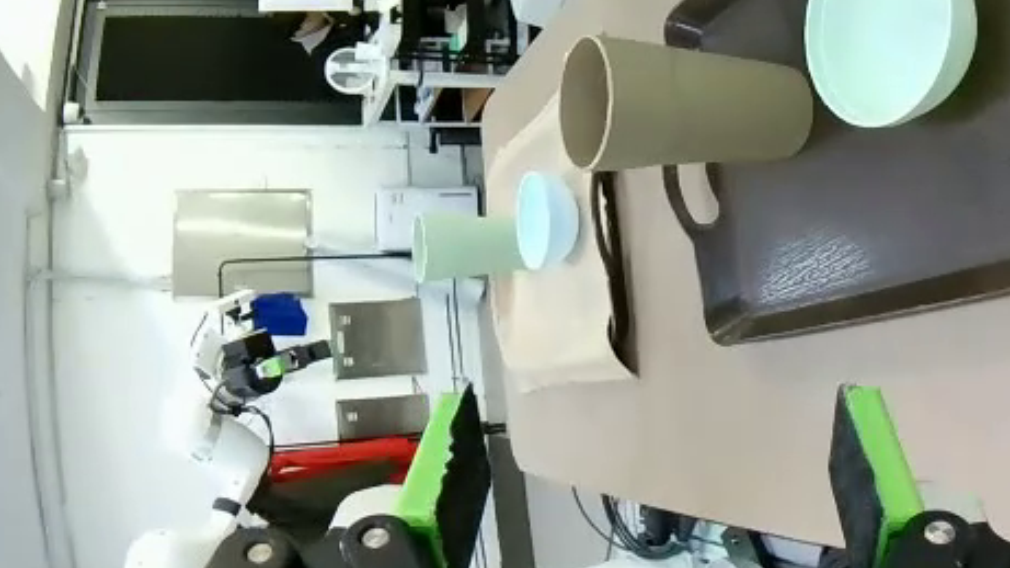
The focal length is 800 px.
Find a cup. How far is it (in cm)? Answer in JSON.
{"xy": [638, 104], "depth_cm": 48.0}
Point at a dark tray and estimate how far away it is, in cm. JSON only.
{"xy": [1008, 191], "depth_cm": 42.1}
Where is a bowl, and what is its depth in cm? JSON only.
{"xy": [890, 12], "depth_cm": 44.5}
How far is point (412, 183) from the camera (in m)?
4.11
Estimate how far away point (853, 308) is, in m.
0.54
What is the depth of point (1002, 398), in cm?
43.3
